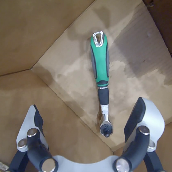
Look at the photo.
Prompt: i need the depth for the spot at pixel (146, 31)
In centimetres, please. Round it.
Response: approximately 16 cm

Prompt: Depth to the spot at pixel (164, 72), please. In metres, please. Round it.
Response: approximately 0.18 m

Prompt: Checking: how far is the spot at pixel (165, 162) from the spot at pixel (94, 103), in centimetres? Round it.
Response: approximately 17 cm

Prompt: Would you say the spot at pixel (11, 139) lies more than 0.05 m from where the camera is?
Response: yes

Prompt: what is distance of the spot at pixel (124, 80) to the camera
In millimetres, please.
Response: approximately 192 mm

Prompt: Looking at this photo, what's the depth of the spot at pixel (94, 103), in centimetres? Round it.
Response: approximately 21 cm

